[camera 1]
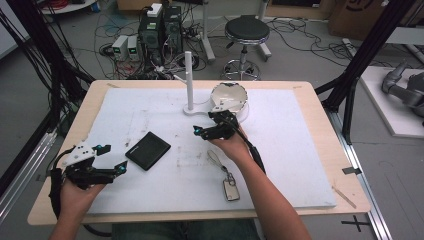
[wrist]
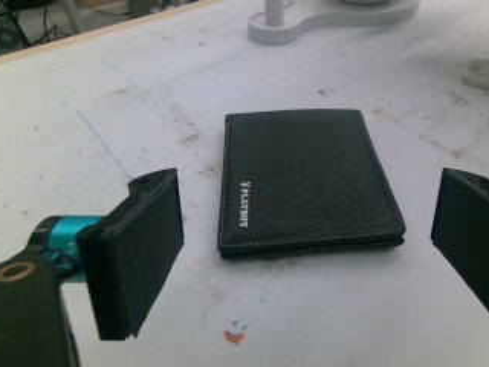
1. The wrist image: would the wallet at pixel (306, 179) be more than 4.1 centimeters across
Yes.
